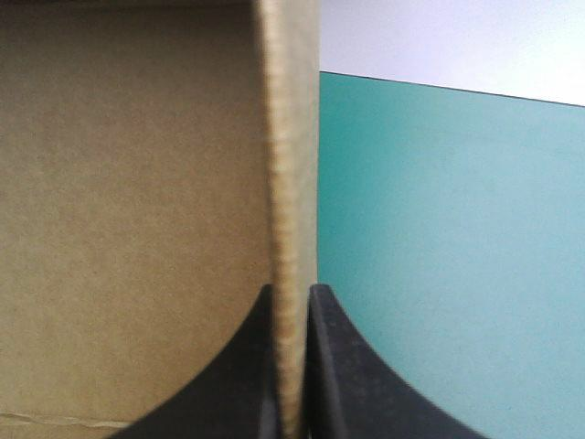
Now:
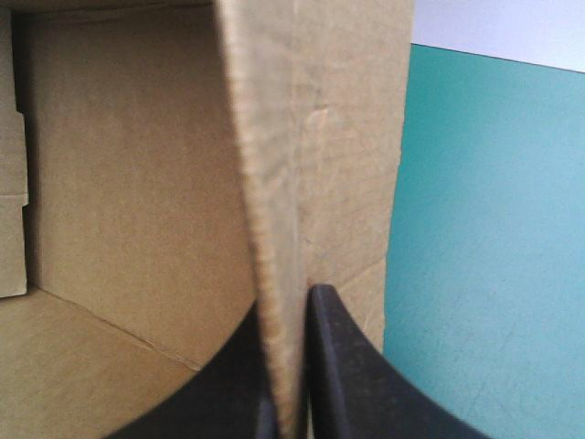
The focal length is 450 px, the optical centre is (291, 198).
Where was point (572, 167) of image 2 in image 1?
[437, 192]
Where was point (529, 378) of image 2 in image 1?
out of view
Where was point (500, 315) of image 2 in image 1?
hidden
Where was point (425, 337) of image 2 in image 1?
hidden
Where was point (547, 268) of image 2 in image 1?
[415, 310]
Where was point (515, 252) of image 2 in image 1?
[383, 295]
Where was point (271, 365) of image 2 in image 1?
on the gripper
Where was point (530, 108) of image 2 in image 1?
[394, 130]
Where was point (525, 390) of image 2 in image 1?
out of view
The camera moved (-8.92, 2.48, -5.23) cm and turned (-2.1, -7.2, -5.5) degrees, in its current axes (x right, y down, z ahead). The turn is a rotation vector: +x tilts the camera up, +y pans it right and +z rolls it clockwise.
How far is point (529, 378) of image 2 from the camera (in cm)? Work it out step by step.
Same point in image 1: out of view, so can't triangulate
Depth ≈ 35.8 cm
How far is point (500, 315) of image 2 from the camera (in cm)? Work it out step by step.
Same point in image 1: hidden, so can't triangulate
Depth ≈ 38.7 cm
